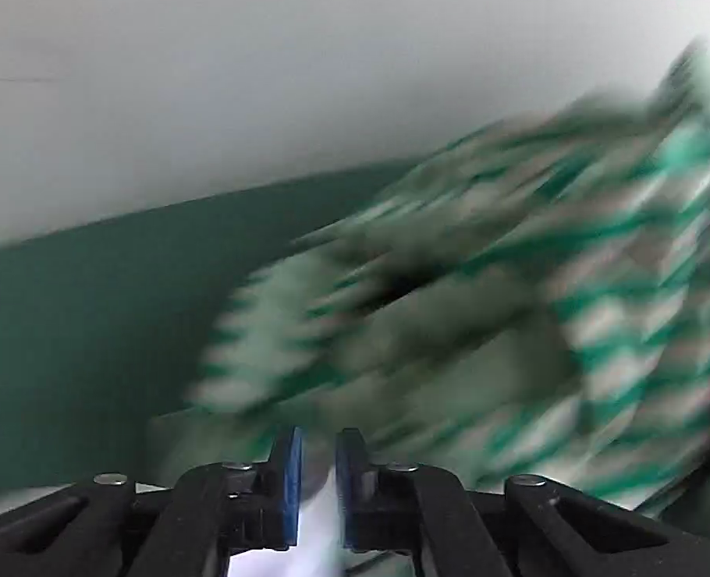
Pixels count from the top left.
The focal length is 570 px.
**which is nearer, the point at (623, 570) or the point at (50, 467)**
point at (623, 570)

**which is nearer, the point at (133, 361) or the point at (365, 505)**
point at (365, 505)

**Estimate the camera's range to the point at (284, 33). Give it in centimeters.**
34.2

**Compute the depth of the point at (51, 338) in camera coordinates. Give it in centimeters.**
37.5

